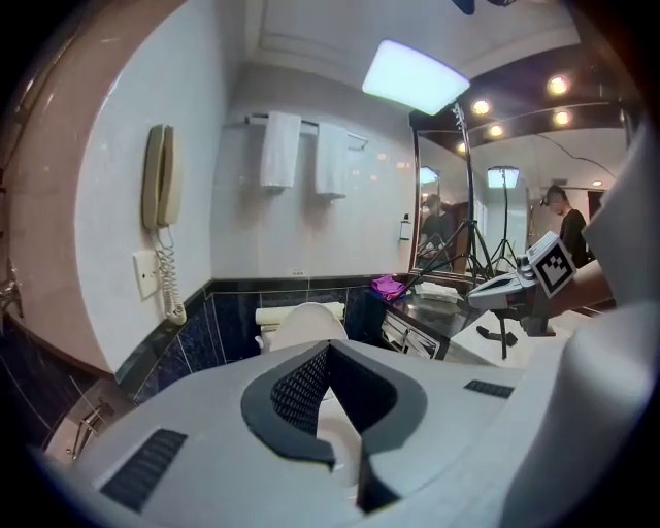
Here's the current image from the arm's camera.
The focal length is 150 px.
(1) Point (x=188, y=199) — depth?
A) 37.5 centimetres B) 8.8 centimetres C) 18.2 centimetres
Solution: A) 37.5 centimetres
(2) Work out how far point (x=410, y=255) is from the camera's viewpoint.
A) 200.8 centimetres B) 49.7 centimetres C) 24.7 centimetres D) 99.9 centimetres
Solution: D) 99.9 centimetres
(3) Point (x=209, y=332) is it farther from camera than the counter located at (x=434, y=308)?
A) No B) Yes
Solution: A) No
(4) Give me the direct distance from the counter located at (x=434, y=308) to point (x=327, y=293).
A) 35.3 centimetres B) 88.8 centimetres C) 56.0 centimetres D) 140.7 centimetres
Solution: C) 56.0 centimetres
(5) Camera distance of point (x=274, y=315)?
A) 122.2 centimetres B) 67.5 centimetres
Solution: B) 67.5 centimetres
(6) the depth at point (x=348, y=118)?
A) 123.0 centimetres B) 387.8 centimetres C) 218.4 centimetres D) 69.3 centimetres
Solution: D) 69.3 centimetres
